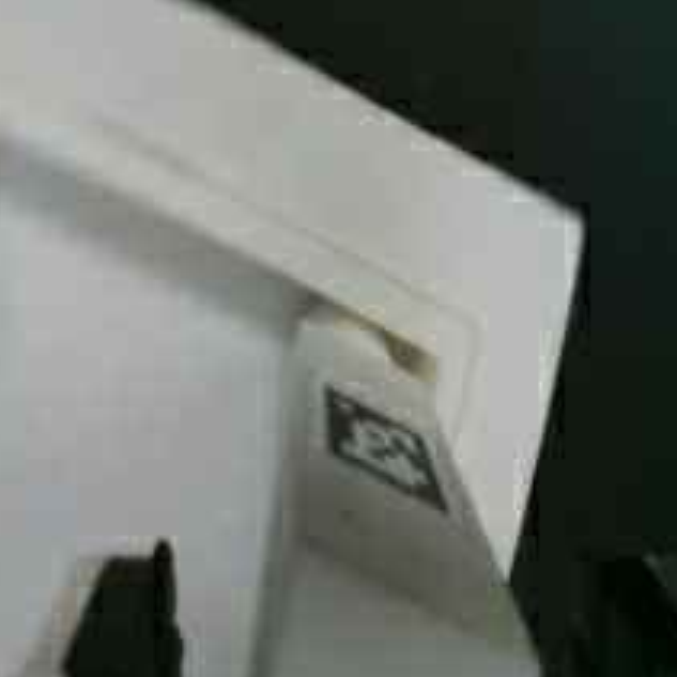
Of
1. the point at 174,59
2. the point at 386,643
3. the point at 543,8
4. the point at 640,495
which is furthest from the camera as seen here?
the point at 640,495

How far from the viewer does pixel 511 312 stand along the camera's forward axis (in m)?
0.12

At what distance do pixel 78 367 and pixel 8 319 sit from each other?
2.0 cm

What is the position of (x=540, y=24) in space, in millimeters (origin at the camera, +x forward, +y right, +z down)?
(141, 56, -49)

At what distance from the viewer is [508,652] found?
6.2cm

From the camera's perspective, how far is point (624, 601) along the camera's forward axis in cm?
7.4

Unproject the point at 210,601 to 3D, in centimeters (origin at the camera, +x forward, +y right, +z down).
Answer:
(15.4, -3.9, 4.5)

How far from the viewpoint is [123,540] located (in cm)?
15.1

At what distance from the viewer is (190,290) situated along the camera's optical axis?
0.468 feet

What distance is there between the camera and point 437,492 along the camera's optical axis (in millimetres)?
85

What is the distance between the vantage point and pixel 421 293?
4.78 inches

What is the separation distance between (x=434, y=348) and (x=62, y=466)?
107mm

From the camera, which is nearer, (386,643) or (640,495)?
(386,643)

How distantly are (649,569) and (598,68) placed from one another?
95 millimetres

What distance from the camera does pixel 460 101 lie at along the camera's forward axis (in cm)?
14.2

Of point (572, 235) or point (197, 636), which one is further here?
point (197, 636)

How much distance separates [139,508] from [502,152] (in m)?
0.12

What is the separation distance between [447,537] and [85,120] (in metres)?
0.09

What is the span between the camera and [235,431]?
14.8cm

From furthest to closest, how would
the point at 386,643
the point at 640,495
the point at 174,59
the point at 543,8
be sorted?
1. the point at 640,495
2. the point at 543,8
3. the point at 174,59
4. the point at 386,643

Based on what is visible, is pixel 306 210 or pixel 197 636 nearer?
pixel 306 210

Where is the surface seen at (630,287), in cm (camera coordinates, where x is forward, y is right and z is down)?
(15.2, 8.7, -0.9)
